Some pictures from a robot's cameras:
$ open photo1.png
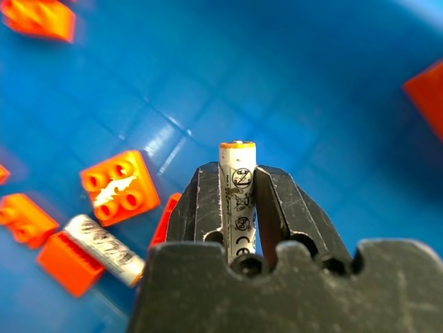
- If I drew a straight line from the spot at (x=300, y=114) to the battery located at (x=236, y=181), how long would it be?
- Looks like 0.057 m.
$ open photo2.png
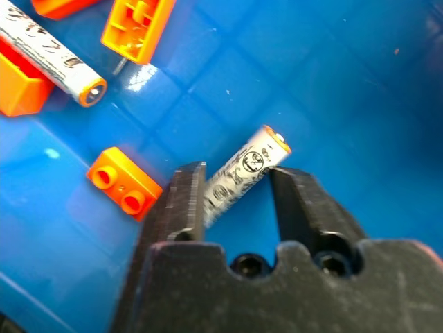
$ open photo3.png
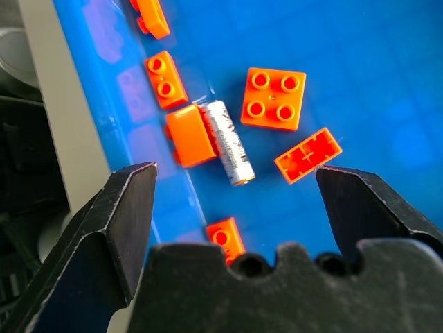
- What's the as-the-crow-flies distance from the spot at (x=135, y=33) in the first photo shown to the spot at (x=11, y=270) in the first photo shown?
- Roughly 0.157 m in a straight line.
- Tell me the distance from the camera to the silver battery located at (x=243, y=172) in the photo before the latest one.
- Depth: 0.113 m.
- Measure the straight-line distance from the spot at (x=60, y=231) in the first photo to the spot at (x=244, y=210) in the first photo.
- Roughly 0.122 m in a straight line.
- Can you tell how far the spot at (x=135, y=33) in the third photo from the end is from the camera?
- Around 0.151 m.
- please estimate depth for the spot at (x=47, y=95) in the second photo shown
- About 0.123 m from the camera.
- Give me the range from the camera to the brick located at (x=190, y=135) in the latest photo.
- Roughly 0.151 m from the viewpoint.
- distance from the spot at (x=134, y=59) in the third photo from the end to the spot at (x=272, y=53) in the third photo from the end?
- approx 0.076 m
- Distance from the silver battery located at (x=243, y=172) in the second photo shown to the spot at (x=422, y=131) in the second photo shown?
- Just about 0.075 m.
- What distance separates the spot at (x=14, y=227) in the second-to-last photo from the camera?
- 0.118 m from the camera.
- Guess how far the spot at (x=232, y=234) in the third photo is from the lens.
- That's 0.148 m.
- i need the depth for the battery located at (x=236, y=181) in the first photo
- The camera is 0.108 m from the battery located at (x=236, y=181) in the first photo.
